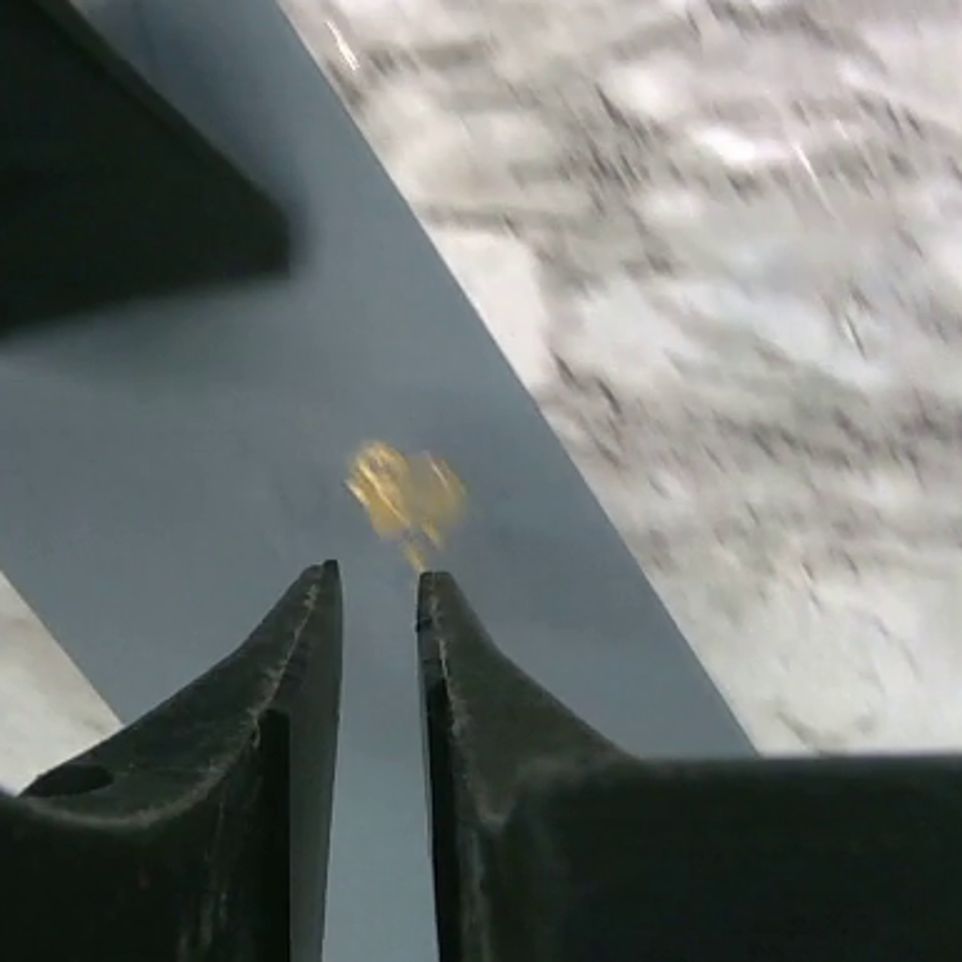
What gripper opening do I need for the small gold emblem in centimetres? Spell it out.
two centimetres
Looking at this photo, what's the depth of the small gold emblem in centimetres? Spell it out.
nineteen centimetres
